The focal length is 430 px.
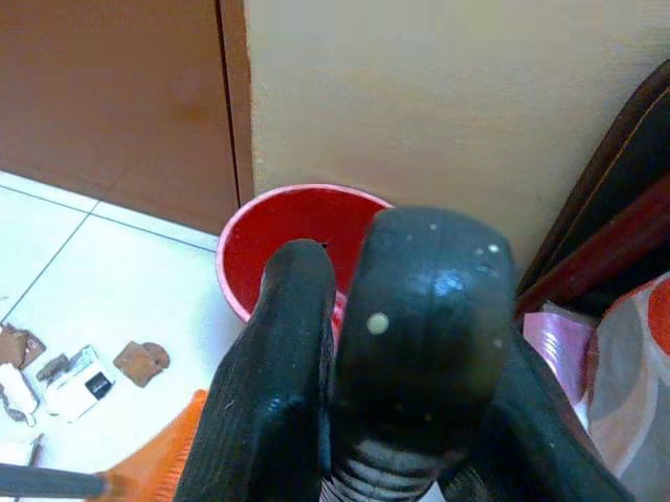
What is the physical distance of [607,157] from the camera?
450 millimetres

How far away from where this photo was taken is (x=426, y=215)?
64 mm

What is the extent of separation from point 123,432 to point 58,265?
369 millimetres

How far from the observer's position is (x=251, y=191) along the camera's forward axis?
0.703 meters

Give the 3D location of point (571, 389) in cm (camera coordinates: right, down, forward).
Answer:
(27.3, 16.8, 49.0)

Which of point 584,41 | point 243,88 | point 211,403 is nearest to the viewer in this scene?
point 211,403

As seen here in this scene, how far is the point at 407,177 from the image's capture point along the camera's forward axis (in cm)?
57.4

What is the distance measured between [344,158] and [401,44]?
182 mm

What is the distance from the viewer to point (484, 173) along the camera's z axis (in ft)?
1.736

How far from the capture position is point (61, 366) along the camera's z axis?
2.256 ft

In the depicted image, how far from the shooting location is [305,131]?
576 millimetres

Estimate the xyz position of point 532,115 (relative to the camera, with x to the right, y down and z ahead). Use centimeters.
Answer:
(21.2, -14.0, 45.6)

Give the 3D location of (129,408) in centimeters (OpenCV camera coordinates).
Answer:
(-33.0, 26.1, 67.6)

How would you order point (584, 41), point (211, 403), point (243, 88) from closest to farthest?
point (211, 403) < point (584, 41) < point (243, 88)

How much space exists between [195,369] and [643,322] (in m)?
0.639

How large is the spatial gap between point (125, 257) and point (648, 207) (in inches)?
33.38

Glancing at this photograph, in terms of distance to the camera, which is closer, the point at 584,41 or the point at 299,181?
the point at 584,41

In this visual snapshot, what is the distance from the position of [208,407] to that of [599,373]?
528 mm

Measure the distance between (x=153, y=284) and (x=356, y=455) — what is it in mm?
832

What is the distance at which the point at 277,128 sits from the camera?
0.589 m

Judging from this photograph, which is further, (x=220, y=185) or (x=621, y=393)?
(x=220, y=185)

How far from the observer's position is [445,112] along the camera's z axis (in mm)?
483

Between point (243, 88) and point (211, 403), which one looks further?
point (243, 88)
